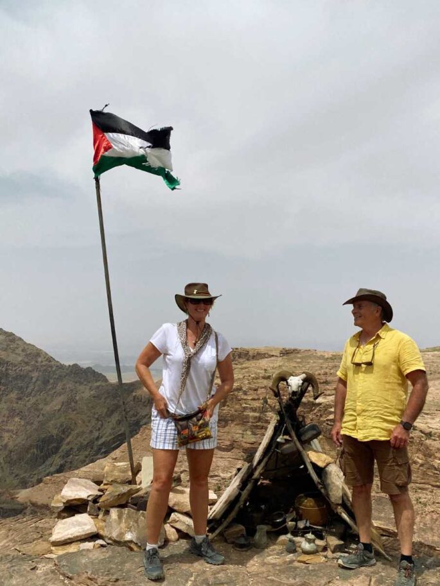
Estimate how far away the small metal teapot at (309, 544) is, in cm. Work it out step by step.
Endpoints: (309, 533), (309, 554)
True span: about 24.1 cm
Span in the image = 554 - 533 = 21 px
Focal length: about 440 px
Distance from the camera = focal length * true span / span in the image = 440 * 24.1 / 21 = 505.0 cm
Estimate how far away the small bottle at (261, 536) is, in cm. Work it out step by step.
Endpoints: (260, 525), (260, 548)
True span: about 29.0 cm
Span in the image = 548 - 525 = 23 px
Distance from the camera = focal length * true span / span in the image = 440 * 29.0 / 23 = 554.8 cm
